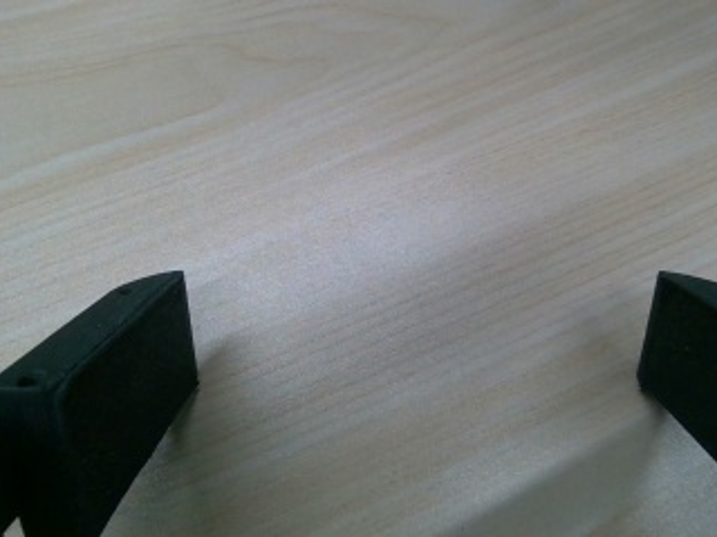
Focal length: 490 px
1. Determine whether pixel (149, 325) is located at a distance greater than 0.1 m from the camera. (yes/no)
no
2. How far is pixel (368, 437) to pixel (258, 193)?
They're about 0.053 m apart.
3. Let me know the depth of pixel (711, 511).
That's 0.072 m.
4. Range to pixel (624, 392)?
It's 0.081 m away.
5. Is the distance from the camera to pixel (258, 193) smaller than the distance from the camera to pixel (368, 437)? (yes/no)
no
